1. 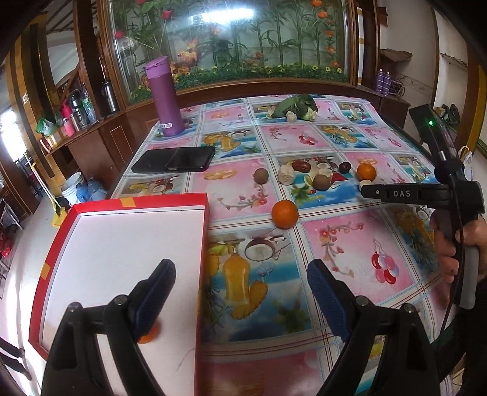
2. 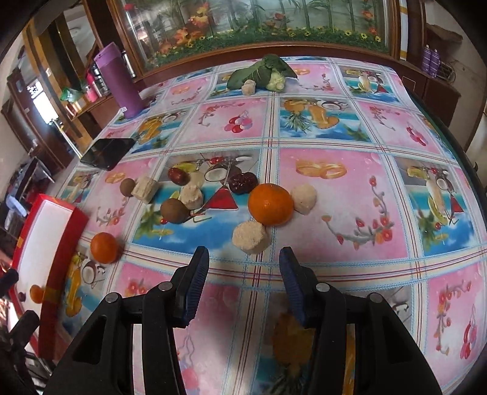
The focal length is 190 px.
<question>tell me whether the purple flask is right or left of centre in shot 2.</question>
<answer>Left</answer>
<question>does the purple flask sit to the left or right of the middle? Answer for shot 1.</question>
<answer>Left</answer>
